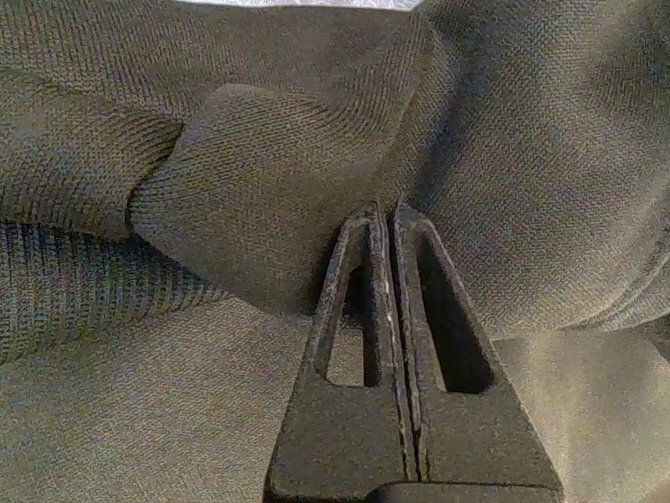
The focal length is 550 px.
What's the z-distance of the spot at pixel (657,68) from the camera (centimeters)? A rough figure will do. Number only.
15
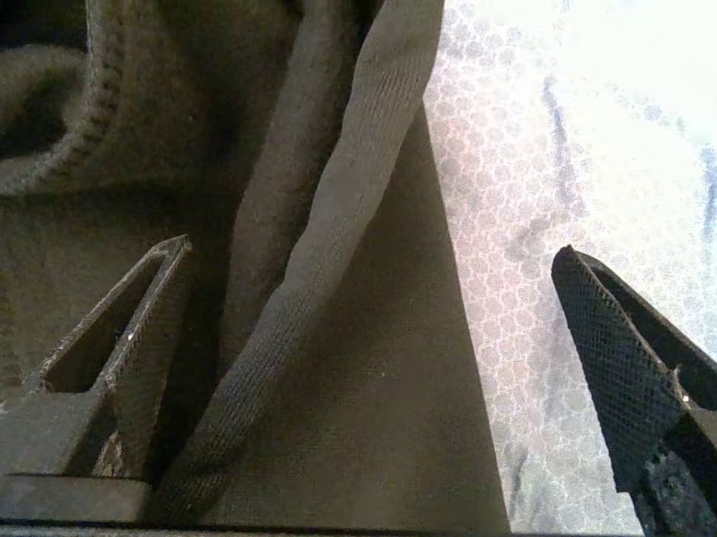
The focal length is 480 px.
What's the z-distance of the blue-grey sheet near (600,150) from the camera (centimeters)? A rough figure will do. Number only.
18
